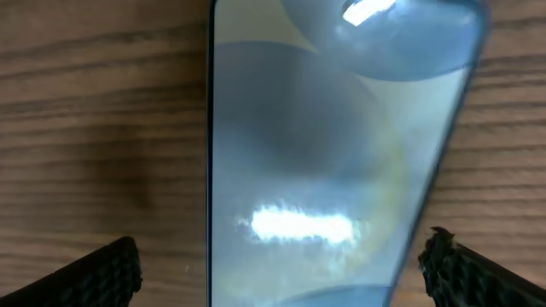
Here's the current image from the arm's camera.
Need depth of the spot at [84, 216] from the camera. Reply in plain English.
About 4.4 in from the camera.

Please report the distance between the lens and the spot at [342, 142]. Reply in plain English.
The camera is 3.8 in from the spot at [342, 142].

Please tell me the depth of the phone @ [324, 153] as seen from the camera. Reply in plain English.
Approximately 3.8 in.

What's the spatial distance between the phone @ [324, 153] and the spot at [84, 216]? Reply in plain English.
About 3.9 in, straight-line.

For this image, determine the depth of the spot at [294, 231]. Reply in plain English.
About 4.2 in.

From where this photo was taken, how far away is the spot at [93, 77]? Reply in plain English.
Roughly 3.6 in.

